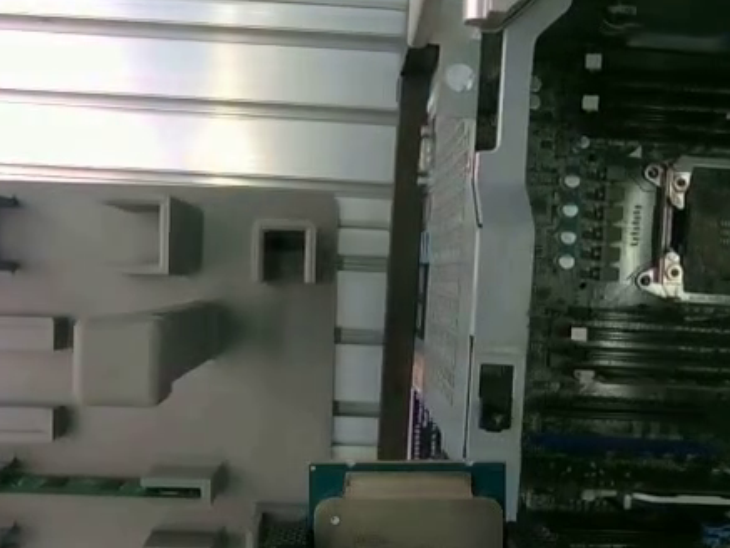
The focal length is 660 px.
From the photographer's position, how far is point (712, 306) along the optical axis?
1.134 feet

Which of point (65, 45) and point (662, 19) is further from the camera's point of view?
point (65, 45)

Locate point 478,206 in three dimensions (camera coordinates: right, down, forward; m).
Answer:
(0.034, -0.020, 0.199)

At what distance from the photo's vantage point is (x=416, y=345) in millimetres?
335

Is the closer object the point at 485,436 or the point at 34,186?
the point at 485,436

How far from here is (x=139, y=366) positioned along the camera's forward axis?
21.2 cm

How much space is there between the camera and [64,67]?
1.164 ft

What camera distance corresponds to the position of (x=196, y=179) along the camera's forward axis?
14.05 inches

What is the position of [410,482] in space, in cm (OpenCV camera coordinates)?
(1.0, 4.6, 14.5)

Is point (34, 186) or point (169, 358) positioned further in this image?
point (34, 186)

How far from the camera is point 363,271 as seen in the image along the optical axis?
0.36 metres

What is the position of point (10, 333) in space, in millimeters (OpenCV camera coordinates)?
(-182, 31, 338)

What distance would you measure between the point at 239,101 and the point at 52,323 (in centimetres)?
15.2

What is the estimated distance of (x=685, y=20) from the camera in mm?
317

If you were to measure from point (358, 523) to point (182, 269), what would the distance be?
21.8 cm

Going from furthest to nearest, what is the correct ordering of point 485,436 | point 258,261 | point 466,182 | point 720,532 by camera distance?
point 720,532
point 258,261
point 466,182
point 485,436

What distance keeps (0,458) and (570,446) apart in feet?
0.99

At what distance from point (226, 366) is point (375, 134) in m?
0.15

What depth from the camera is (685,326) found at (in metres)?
0.34

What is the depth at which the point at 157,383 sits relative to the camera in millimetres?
215

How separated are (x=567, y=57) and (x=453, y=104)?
0.17m

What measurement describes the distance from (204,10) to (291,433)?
231 millimetres

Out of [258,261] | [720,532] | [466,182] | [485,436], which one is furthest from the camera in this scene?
[720,532]
